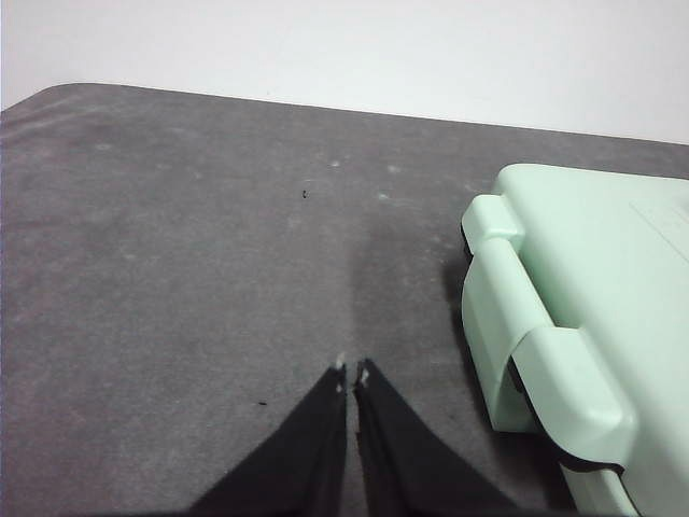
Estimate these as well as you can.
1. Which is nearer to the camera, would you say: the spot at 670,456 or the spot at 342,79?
The spot at 670,456
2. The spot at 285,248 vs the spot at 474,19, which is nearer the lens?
The spot at 285,248
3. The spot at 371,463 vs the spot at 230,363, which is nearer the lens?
The spot at 371,463
